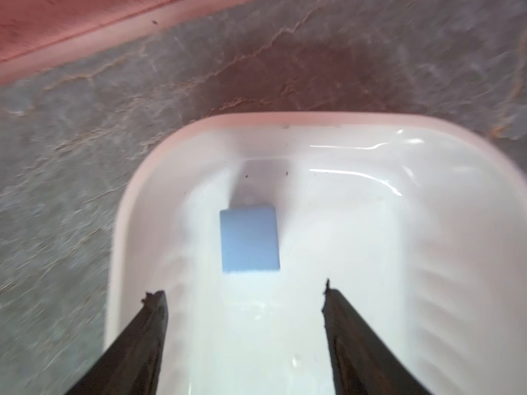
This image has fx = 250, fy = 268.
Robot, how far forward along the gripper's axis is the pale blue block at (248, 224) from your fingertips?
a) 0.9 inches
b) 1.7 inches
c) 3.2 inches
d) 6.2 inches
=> b
